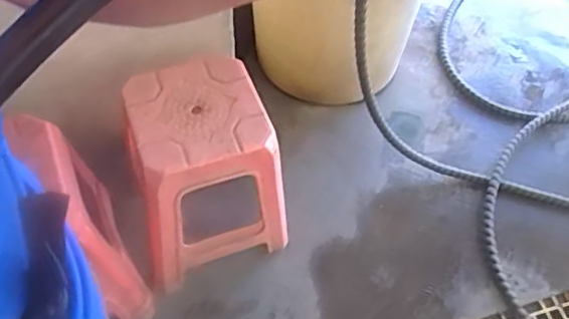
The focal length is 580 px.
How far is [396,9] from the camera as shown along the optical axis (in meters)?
1.581

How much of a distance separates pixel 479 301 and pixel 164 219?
82.0 centimetres

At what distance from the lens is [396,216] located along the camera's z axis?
5.423 feet

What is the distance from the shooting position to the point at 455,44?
7.050 ft

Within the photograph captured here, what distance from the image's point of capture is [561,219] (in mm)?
1652

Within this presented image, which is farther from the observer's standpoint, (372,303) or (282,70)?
(282,70)

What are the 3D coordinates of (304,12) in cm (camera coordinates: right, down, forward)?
(5.5, -41.1, 162.7)

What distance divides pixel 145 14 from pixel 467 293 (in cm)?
130.4

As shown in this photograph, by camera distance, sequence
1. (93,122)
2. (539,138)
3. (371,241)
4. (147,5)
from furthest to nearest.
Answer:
(539,138) → (371,241) → (93,122) → (147,5)

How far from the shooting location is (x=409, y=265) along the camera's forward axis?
5.101 feet

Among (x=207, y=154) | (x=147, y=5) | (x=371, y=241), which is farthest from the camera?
(x=371, y=241)

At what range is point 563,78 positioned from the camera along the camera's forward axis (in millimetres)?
2000

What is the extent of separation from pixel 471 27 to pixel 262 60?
92.1 cm

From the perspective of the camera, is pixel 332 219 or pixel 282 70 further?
pixel 282 70

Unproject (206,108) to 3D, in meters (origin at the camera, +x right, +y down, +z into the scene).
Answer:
(-0.165, -0.108, 1.237)

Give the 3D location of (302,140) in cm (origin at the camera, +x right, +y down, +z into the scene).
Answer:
(5.5, -5.8, 181.8)

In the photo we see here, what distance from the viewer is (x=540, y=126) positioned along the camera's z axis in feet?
6.073

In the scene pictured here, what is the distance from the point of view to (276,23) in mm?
1726

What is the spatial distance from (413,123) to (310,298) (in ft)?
2.389

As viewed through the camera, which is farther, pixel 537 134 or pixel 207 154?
pixel 537 134

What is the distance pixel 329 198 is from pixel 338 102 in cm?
33.3

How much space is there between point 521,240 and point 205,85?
38.20 inches

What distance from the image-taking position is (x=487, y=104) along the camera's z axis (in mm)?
1911
